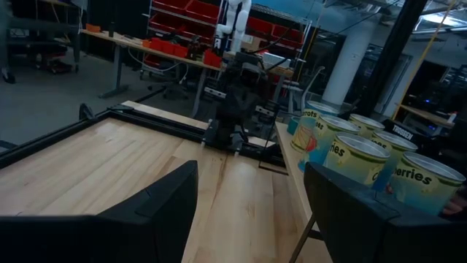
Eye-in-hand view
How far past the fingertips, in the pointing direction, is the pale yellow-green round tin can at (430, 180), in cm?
16.1 cm from the fingertips.
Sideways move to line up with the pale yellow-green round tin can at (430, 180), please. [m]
0.236 m to the right.
